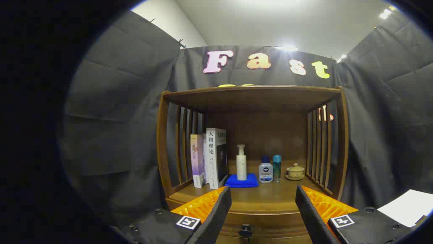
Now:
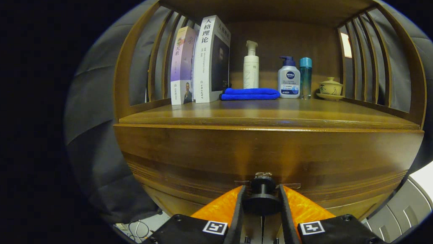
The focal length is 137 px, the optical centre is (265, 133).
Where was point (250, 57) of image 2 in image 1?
[240, 157]
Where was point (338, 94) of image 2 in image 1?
[299, 176]
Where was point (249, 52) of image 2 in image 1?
[239, 152]
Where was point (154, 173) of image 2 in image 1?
hidden
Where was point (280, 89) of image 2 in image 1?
[260, 178]
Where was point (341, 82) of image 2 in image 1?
[306, 162]
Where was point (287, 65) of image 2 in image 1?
[264, 163]
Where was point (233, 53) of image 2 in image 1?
[229, 144]
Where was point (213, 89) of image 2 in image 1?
[219, 180]
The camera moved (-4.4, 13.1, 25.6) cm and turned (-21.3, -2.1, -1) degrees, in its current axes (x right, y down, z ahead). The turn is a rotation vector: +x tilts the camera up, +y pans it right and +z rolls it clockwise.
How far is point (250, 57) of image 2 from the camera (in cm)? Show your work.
Same point in image 1: (240, 157)
Lens distortion: too large to triangulate
Depth ≈ 31.6 cm
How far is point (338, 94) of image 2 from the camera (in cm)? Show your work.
Same point in image 1: (299, 176)
Lens distortion: too large to triangulate
Depth ≈ 35.1 cm
